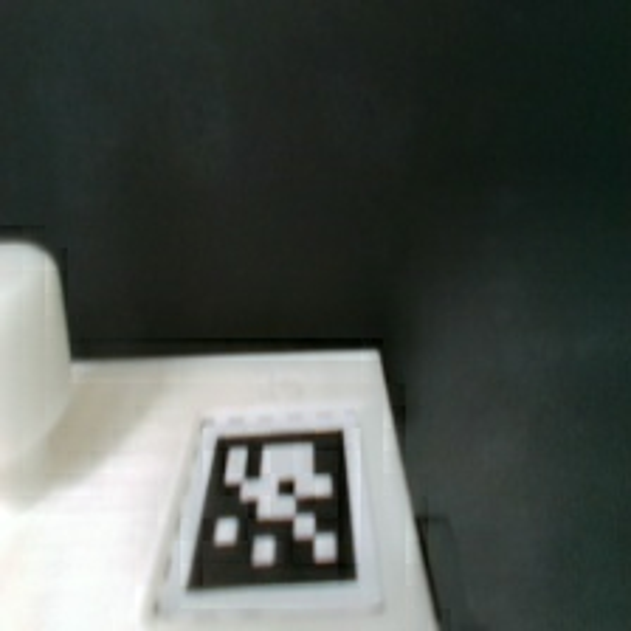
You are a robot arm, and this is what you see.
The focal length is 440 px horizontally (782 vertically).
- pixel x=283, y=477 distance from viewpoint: 7 centimeters
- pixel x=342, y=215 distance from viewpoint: 9 centimeters
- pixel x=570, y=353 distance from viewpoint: 9 centimeters
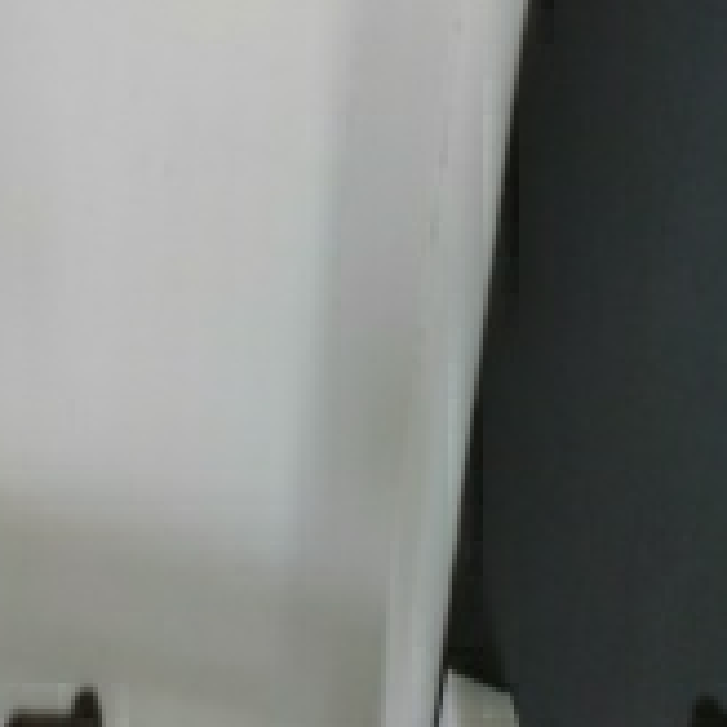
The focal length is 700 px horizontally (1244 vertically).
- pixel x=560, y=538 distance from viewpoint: 22 centimeters
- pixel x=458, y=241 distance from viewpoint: 20 centimeters
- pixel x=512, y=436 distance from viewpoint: 21 centimeters
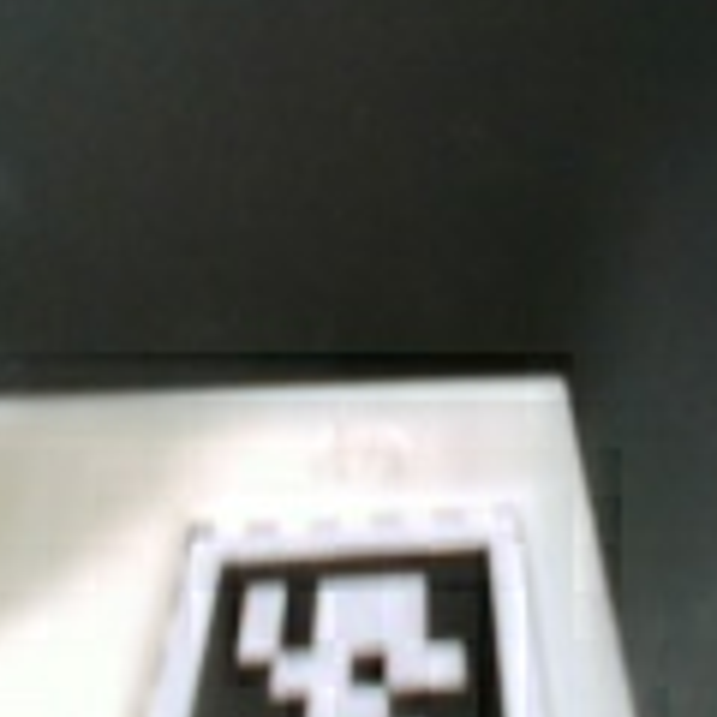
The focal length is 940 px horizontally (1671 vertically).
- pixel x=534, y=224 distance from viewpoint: 10 centimeters
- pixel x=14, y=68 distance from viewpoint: 10 centimeters
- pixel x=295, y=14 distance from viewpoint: 10 centimeters
